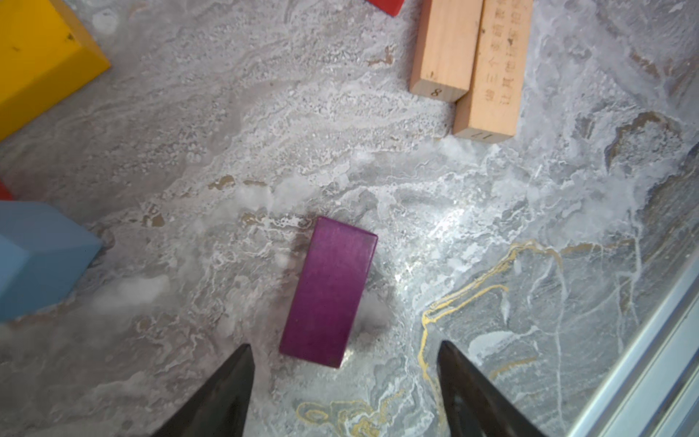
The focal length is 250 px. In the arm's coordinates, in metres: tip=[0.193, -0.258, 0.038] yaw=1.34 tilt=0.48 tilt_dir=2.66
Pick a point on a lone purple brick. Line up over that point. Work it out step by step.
Lone purple brick: at (328, 291)
Spot straight below the gripper: (343, 335)
Offset right in the image ≈ -0.006 m
Offset up in the image ≈ 0.018 m
Image right, in the arm's axes = (cos(yaw), sin(yaw)) = (cos(1.34), sin(1.34)) = (0.229, 0.973)
Image up, in the arm's axes = (-sin(yaw), cos(yaw)) = (-0.973, 0.229)
Move = offset right × image right + offset up × image up = -0.006 × (0.229, 0.973) + 0.018 × (-0.973, 0.229) = (-0.019, -0.002) m
Target = tip + move = (0.193, -0.258) + (-0.019, -0.002) = (0.174, -0.260) m
Length of the move = √((-0.019)² + (-0.002)²) = 0.019 m
Already lined up (within 0.02 m)? 0.019 < 0.02, so yes
